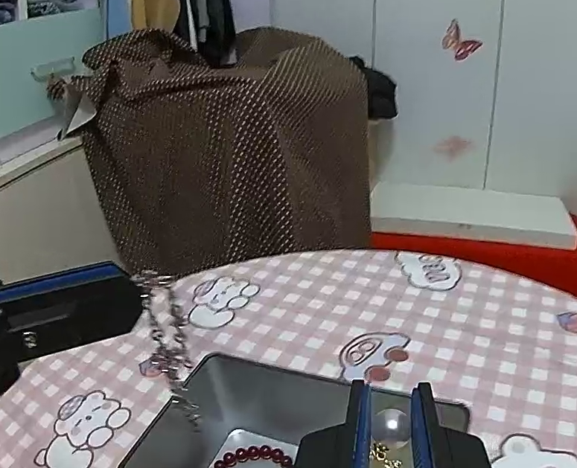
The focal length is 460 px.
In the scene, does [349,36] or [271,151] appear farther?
[349,36]

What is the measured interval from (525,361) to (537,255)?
953 mm

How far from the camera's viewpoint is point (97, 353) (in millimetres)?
366

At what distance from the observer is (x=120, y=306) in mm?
132

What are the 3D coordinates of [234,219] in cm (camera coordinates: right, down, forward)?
(-10.0, -2.7, 84.9)

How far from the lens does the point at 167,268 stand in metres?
1.057

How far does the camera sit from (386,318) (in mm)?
366

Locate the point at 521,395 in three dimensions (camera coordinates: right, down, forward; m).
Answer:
(0.155, 0.109, 0.268)

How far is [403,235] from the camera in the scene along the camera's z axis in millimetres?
1277

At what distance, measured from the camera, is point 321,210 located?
99.8 cm

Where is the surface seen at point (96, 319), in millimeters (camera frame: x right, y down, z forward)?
(-57, 23, 125)

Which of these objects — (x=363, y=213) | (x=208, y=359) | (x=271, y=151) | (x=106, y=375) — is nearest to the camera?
(x=208, y=359)

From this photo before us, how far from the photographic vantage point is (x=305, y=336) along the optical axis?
0.359 meters

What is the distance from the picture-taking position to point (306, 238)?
2.986 ft

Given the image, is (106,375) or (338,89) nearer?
(106,375)

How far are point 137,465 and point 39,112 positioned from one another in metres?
0.957

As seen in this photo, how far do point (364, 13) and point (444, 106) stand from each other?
39.8 centimetres

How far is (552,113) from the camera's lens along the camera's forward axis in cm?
124.0

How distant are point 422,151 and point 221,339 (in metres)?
1.256

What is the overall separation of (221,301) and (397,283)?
0.162 m

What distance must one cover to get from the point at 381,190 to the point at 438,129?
276 millimetres

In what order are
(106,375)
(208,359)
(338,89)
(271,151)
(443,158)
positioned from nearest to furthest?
(208,359) → (106,375) → (271,151) → (338,89) → (443,158)

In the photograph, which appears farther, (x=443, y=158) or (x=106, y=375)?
(x=443, y=158)
